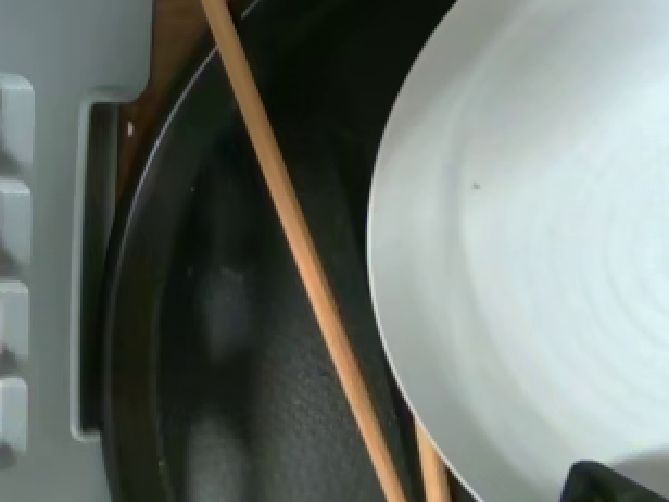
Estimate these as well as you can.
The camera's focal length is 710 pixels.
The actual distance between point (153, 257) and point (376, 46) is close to 5.0 inches.
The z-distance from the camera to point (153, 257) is 11.6 inches.
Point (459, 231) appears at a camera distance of 9.0 inches.
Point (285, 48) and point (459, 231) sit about 3.6 inches from each other.
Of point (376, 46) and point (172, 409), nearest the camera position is point (376, 46).
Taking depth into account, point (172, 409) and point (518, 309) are 6.2 inches apart.
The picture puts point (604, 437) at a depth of 8.3 inches.
